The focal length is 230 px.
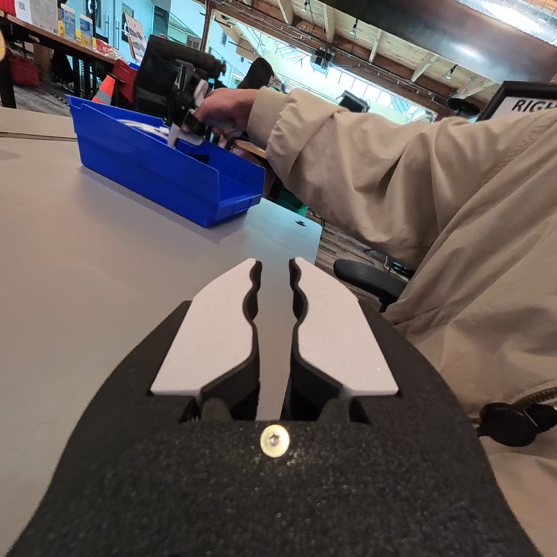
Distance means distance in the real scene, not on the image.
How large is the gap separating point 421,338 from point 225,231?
0.360 meters

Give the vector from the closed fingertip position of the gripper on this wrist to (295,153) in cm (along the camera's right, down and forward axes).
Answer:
(3.1, -20.4, 25.7)

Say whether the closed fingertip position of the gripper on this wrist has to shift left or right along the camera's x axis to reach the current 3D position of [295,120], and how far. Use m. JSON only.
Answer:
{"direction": "right", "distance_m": 0.030}

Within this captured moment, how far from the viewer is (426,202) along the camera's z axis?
14.80 inches

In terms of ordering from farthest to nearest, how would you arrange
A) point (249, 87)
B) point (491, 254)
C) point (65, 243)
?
point (249, 87)
point (491, 254)
point (65, 243)

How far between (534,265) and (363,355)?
0.278 metres

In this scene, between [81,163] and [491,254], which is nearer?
[491,254]

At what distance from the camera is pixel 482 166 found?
316 mm

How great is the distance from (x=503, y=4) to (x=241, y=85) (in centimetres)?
298.7

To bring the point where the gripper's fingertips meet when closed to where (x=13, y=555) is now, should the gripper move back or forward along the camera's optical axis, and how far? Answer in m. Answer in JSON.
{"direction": "back", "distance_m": 0.104}

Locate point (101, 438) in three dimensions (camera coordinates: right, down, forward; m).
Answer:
(-0.040, 0.036, 0.053)

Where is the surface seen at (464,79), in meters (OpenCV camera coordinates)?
(3.945, -4.203, 4.946)

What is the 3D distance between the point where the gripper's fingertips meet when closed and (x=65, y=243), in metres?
0.259

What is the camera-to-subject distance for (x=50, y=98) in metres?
3.266

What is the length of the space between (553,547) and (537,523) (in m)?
0.014

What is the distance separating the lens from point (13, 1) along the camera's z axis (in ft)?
5.561

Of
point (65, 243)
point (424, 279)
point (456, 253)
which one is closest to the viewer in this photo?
point (65, 243)

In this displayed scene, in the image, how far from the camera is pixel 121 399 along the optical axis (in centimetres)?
6.0

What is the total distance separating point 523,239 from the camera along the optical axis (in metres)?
0.257

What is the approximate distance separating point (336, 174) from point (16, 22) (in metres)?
2.761

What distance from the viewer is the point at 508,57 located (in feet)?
9.412

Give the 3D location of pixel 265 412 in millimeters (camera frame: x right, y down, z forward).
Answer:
(-11, 108, 188)

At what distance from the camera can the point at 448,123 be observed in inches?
13.80

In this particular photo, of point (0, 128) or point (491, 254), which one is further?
point (0, 128)

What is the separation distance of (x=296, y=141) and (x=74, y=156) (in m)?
0.423

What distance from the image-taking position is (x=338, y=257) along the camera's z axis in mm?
2552

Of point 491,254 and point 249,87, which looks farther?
point 249,87
